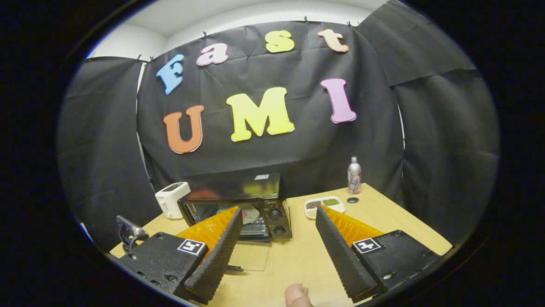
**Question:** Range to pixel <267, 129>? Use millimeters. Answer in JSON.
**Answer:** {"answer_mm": 788}

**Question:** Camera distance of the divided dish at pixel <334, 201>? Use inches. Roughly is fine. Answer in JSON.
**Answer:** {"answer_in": 23}

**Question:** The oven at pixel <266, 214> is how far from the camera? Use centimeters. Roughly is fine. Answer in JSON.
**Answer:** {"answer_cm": 38}

